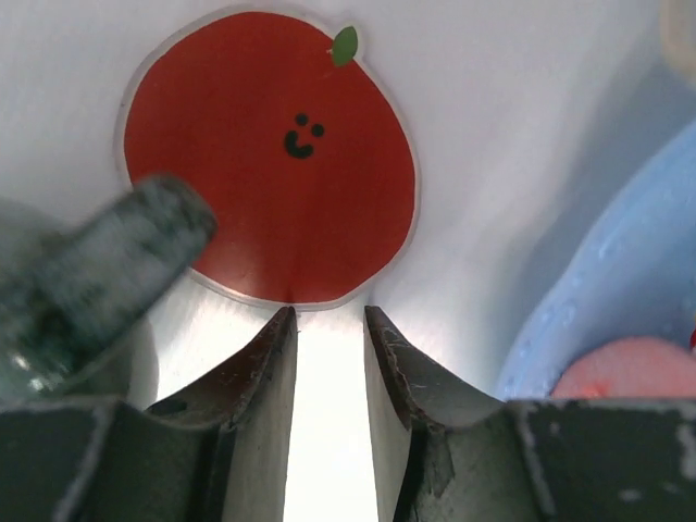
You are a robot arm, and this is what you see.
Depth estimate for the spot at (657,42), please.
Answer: approx. 12.7 cm
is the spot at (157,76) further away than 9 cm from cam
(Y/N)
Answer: Y
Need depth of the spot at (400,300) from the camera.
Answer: approx. 15.1 cm
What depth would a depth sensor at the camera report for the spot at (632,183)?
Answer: approx. 13.4 cm
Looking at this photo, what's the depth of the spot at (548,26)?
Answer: approx. 12.3 cm
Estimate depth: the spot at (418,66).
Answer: approx. 12.5 cm
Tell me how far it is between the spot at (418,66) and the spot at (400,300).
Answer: approx. 7.0 cm
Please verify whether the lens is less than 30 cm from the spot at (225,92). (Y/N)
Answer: Y
